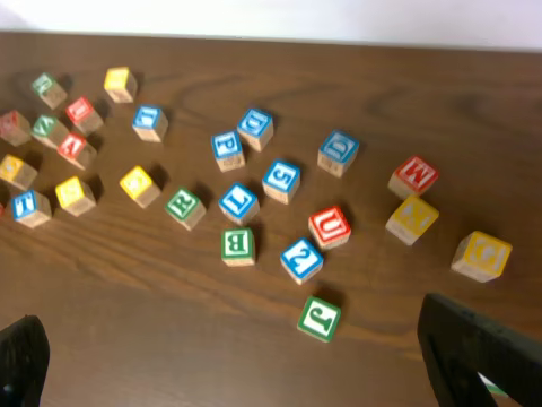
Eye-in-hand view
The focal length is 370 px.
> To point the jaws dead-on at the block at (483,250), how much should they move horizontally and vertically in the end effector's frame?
8.9 inches right / 3.8 inches down.
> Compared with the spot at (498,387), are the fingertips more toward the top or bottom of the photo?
Top.
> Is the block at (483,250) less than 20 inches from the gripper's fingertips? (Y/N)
Y.
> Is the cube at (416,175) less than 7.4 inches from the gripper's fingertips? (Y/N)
N.
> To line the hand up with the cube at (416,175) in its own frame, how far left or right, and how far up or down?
7.3 inches right / 2.0 inches down.
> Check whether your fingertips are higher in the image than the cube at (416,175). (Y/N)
N.
